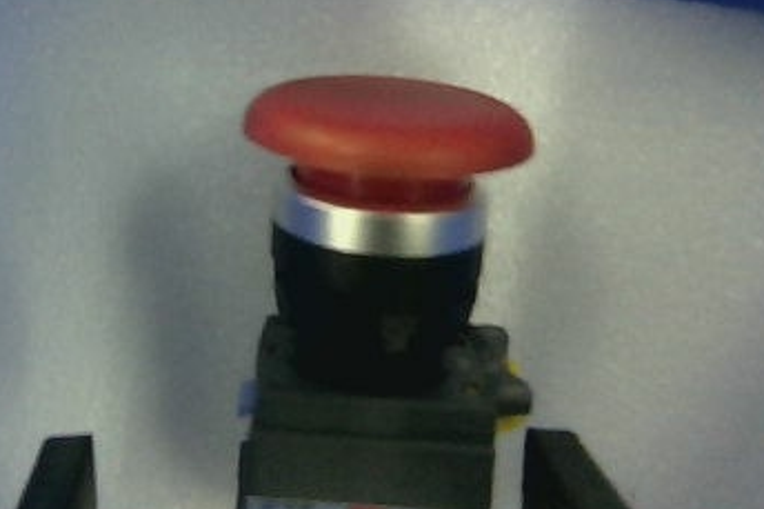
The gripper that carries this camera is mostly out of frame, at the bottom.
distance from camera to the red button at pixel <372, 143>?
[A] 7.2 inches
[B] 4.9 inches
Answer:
B
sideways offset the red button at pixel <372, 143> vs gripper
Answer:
0.2 inches right
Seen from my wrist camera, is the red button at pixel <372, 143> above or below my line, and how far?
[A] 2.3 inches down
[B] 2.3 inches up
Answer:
B
